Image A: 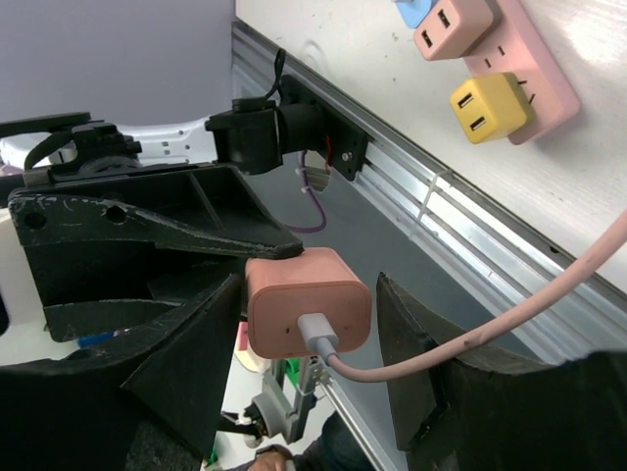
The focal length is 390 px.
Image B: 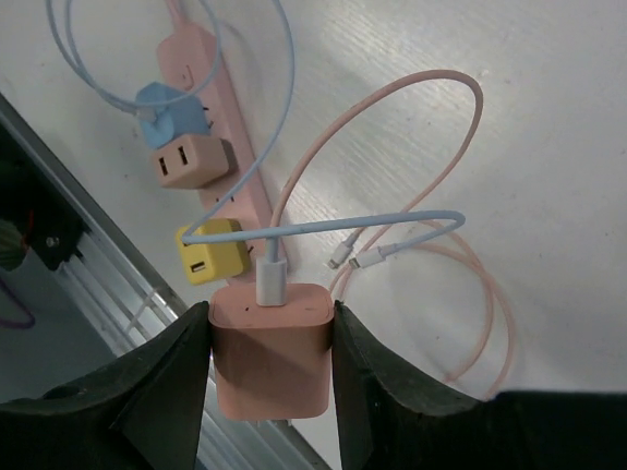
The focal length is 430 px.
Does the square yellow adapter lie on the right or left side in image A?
right

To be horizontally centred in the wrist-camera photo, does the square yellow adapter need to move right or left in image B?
right

